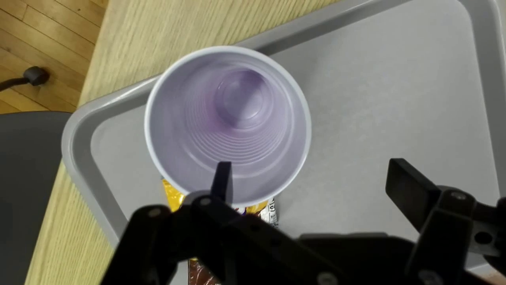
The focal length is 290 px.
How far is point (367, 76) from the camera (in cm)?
26.4
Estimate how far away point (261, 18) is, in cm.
25.6
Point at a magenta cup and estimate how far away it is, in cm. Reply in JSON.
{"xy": [227, 110], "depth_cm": 27.6}
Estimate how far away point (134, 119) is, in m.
0.283
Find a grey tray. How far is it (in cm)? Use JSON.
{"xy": [394, 61], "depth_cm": 26.0}
